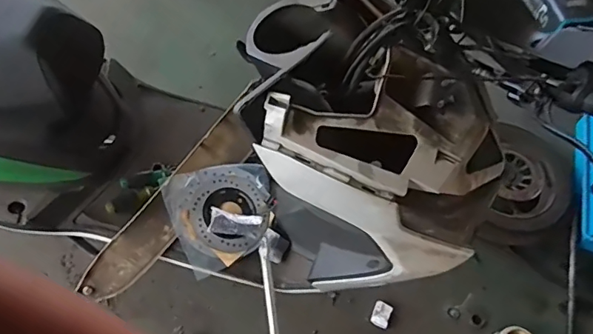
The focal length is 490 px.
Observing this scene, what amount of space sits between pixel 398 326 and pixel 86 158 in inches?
38.62

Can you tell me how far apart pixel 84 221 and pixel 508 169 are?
1338 mm

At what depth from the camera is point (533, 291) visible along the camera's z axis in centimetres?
153.5

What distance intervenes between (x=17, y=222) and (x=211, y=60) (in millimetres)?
1027

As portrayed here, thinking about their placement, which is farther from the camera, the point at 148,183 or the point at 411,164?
the point at 148,183

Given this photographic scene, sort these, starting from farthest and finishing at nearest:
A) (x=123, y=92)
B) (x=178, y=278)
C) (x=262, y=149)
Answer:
1. (x=178, y=278)
2. (x=123, y=92)
3. (x=262, y=149)

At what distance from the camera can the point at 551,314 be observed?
1500 millimetres

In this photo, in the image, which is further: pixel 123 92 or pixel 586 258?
pixel 586 258

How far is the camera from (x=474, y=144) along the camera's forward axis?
765mm

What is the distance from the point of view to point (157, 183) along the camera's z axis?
1055 mm

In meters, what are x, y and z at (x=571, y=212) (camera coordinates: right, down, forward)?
(0.879, 0.147, 1.604)

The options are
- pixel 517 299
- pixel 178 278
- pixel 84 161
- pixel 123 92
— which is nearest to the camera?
pixel 84 161

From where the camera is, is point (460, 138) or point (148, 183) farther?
point (148, 183)

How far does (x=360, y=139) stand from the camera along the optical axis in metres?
0.68

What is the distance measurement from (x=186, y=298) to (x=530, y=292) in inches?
41.36

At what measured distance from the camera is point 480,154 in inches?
33.11

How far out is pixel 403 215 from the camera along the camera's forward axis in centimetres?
71.6

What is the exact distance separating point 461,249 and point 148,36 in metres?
1.54

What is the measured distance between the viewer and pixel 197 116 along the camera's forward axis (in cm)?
122.8

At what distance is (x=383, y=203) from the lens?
2.286 ft

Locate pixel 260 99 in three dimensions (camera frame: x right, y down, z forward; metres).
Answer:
(-0.045, -0.084, 0.617)

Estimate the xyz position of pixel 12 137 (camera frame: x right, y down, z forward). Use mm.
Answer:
(-530, -55, 890)

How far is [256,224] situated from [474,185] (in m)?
0.48
